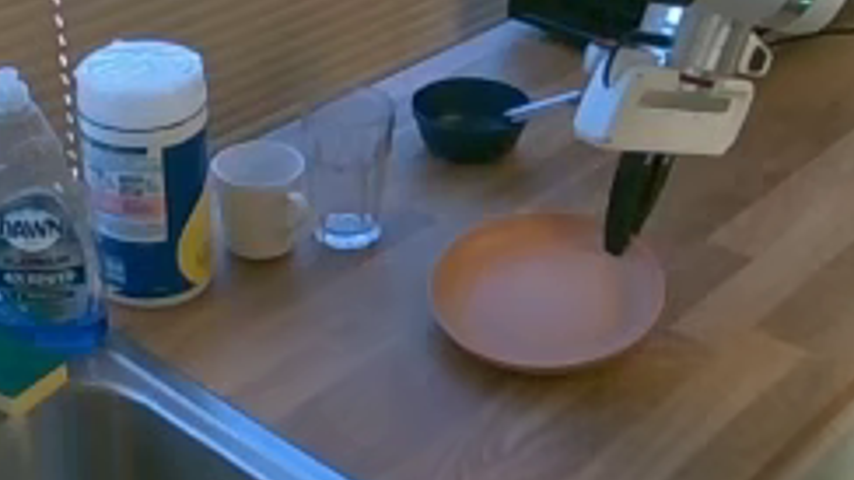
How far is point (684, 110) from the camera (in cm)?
117.1
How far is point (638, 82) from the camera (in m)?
1.114
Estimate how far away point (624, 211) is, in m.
1.200
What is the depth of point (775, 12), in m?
1.032
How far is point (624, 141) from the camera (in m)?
1.135
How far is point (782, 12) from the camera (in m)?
1.032
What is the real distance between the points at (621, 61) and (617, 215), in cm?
15.6
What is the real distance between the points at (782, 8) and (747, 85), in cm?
18.0
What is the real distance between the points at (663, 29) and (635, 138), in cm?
9.0
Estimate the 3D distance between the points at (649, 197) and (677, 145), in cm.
5.1
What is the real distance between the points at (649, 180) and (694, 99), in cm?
7.7
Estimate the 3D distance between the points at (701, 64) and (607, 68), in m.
0.084
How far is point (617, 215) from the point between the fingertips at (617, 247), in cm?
3.2
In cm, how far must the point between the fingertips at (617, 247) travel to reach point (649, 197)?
5.2
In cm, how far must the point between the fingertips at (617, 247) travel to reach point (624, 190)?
5.6
